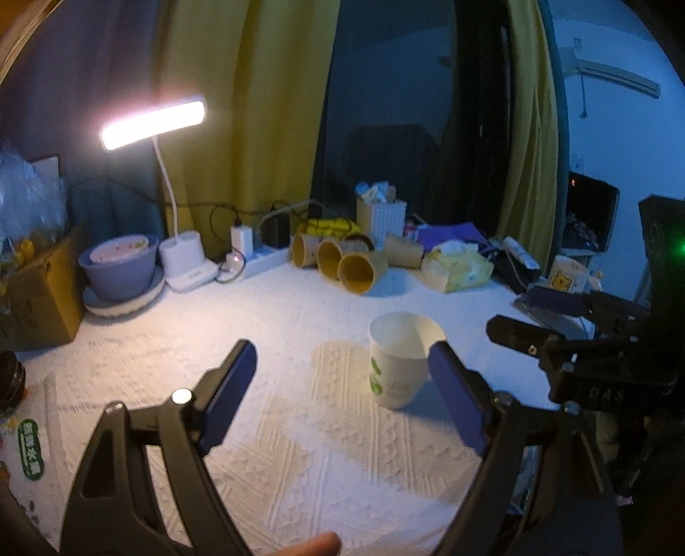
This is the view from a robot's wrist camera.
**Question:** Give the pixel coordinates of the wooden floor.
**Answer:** I can't answer that: there isn't a wooden floor in the photo.

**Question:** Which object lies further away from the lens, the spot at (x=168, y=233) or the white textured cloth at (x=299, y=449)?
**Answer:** the spot at (x=168, y=233)

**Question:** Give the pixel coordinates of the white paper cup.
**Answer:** (x=400, y=358)

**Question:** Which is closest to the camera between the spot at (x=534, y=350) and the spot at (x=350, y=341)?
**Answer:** the spot at (x=534, y=350)

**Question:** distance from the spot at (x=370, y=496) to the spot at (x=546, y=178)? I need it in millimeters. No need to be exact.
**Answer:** about 1266 millimetres

